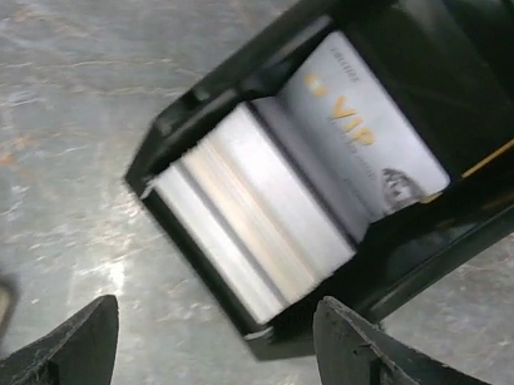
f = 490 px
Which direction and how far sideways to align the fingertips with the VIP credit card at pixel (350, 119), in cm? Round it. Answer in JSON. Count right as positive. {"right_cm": 7}
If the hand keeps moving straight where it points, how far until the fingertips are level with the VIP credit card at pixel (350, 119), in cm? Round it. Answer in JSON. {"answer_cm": 11}
